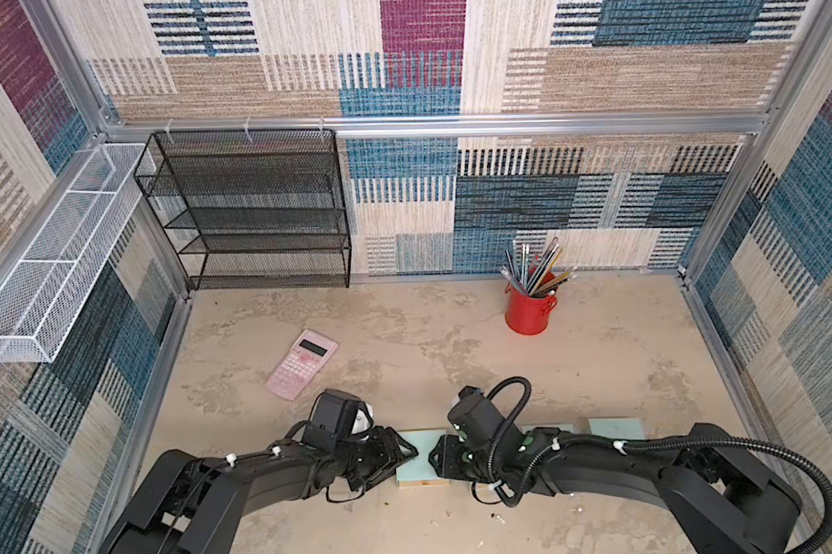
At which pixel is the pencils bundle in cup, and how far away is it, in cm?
(535, 277), 109.0 cm
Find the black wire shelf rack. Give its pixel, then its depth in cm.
(241, 204), 110.1 cm
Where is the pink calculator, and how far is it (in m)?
(311, 352), 1.080 m
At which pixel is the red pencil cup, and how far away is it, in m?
(527, 315), 1.112 m
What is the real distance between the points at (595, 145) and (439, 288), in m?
0.44
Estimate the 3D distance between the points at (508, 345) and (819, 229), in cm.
56.3
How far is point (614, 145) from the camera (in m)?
1.02
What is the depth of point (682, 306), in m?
1.18
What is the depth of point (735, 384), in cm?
109.9
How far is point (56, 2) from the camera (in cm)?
80.4
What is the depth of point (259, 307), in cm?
118.9
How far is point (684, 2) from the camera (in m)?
0.82
